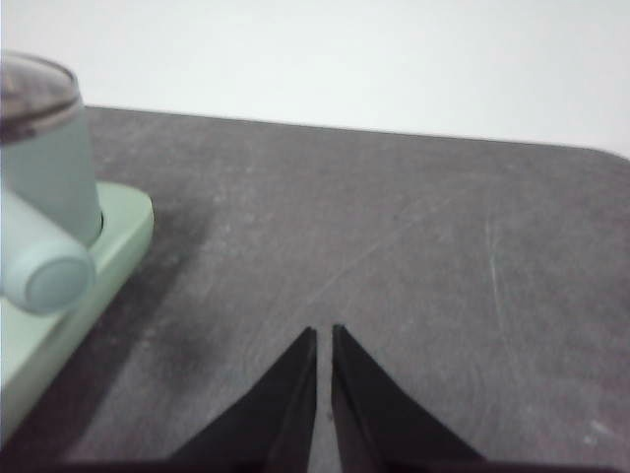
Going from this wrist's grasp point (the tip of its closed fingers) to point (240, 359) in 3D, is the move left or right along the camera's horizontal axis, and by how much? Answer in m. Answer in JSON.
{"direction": "left", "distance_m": 0.053}

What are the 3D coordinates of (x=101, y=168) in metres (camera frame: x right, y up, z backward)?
(-0.250, 0.075, -0.506)

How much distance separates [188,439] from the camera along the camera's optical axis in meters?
0.23

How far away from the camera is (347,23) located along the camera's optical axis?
2.072 feet

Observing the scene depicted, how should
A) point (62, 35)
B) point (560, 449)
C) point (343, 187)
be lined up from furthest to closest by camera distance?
1. point (62, 35)
2. point (343, 187)
3. point (560, 449)

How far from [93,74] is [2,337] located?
605mm

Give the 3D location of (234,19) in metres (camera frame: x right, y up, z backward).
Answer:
(-0.126, 0.310, -0.640)

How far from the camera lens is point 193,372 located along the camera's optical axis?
26.8 centimetres

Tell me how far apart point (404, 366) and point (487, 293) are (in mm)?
115

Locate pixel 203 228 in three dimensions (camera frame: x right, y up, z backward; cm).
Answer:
(-11.1, 0.7, -41.3)

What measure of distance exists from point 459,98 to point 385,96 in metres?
0.11

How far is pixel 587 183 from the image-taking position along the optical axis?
57.5cm

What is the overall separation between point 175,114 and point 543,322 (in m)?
0.59

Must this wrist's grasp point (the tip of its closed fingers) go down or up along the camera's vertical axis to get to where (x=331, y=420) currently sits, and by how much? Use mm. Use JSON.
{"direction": "down", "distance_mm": 73}

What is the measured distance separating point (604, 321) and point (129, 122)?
0.63 metres

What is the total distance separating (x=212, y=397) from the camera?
25.5 centimetres

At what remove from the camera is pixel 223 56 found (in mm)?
667

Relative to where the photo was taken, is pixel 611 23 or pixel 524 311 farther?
pixel 611 23

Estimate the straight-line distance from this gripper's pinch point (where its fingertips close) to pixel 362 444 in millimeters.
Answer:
45

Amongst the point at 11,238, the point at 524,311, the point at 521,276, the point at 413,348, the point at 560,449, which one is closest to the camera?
the point at 11,238

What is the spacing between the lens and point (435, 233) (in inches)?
17.19

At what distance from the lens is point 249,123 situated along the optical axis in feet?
2.26

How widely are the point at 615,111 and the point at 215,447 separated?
2.542 ft

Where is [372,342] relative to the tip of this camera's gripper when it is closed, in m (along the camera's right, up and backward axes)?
(0.033, -0.043, -0.179)

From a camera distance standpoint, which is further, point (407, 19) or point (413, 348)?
point (407, 19)

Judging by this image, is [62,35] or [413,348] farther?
[62,35]

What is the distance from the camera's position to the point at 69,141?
0.24 meters
